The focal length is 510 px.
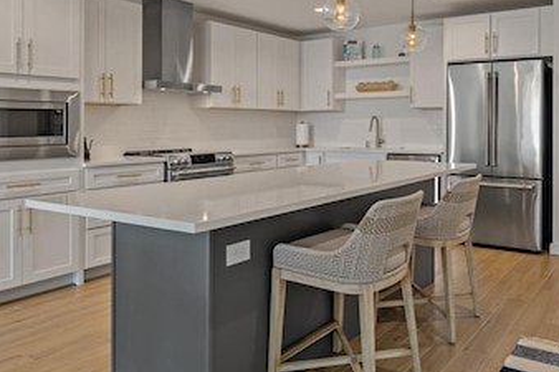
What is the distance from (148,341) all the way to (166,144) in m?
3.44

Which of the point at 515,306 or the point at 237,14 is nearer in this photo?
the point at 515,306

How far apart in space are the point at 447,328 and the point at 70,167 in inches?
115

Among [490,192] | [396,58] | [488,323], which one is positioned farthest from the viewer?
[396,58]

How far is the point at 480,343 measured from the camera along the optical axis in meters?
2.74

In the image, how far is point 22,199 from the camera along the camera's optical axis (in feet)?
12.8

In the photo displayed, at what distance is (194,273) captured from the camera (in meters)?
2.11

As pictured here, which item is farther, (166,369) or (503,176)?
(503,176)

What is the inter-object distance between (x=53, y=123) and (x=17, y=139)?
10.6 inches

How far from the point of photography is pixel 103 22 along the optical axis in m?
4.47

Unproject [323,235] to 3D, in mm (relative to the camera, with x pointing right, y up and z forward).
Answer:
(218, -229, 2448)

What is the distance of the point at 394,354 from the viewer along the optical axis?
2366 mm

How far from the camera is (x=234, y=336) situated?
7.17 feet

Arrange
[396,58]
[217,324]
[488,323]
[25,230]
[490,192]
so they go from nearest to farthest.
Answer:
1. [217,324]
2. [488,323]
3. [25,230]
4. [490,192]
5. [396,58]

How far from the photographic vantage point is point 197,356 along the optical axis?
2.13 meters

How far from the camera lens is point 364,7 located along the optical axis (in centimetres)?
506

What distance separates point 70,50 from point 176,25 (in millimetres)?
1180

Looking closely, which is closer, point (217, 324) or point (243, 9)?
point (217, 324)

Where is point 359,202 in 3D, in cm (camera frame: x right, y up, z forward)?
(47, -9, 292)

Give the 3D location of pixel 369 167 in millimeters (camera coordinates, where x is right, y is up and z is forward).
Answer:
(626, 128, 3450)

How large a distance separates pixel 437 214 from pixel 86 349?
2021 mm

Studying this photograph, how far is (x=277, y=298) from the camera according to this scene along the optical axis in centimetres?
223

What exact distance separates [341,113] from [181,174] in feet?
8.66
